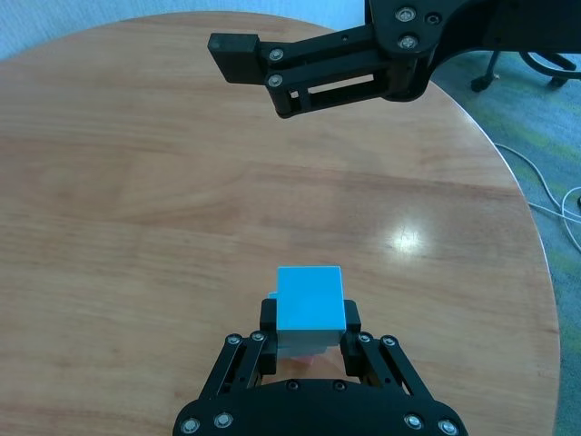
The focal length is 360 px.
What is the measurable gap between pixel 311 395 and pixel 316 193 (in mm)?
210

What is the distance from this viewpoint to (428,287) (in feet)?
0.852

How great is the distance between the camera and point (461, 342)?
240mm

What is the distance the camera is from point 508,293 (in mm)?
257

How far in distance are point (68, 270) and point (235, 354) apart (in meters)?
0.193

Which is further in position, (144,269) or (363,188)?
(363,188)

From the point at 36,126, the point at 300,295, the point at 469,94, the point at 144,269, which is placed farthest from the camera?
the point at 469,94

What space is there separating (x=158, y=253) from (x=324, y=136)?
0.180 metres

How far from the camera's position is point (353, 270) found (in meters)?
0.267

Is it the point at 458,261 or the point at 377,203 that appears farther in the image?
the point at 377,203

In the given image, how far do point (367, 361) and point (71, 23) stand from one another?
51.2cm

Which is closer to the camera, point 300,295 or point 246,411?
point 246,411

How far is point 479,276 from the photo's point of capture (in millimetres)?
264

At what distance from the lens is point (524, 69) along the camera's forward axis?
1.547m

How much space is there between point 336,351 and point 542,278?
0.165 metres

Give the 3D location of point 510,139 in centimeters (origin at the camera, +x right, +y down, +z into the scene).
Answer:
(85.6, -31.4, 134.8)

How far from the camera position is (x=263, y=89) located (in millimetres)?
367

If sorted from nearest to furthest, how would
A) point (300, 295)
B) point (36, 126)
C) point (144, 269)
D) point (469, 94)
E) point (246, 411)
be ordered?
point (246, 411)
point (300, 295)
point (144, 269)
point (36, 126)
point (469, 94)

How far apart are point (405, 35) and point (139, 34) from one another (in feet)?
1.333

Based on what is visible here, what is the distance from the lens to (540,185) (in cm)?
123.9

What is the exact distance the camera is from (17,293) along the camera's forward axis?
0.847 feet

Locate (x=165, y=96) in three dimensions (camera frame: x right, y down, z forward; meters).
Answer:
(-0.123, -0.128, 0.363)

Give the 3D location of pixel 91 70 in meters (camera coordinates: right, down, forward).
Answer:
(-0.212, -0.164, 0.384)
